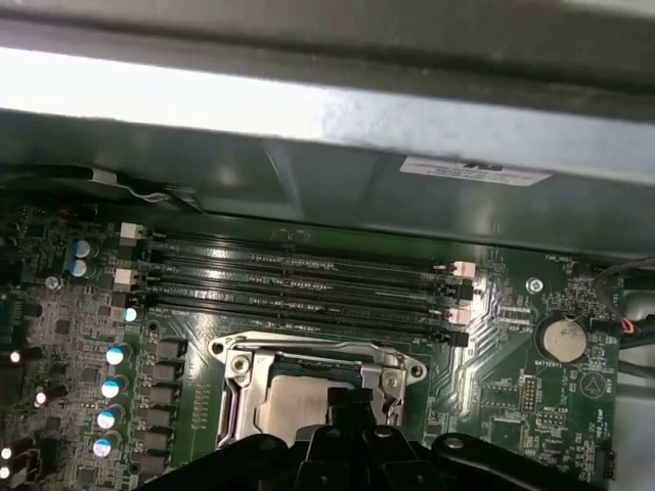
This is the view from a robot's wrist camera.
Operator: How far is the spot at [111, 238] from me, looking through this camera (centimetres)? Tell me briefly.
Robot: The spot at [111, 238] lies at roughly 19.3 cm from the camera.
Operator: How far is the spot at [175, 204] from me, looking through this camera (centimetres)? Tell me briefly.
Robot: The spot at [175, 204] lies at roughly 19.1 cm from the camera.
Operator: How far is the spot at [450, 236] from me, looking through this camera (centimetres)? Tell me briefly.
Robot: The spot at [450, 236] lies at roughly 18.2 cm from the camera.
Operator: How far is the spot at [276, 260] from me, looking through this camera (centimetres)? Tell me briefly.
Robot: The spot at [276, 260] lies at roughly 19.2 cm from the camera.
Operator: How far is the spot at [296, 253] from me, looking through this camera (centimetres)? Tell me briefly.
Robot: The spot at [296, 253] lies at roughly 19.2 cm from the camera.
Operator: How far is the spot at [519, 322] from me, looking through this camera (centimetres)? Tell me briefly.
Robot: The spot at [519, 322] lies at roughly 19.2 cm from the camera.
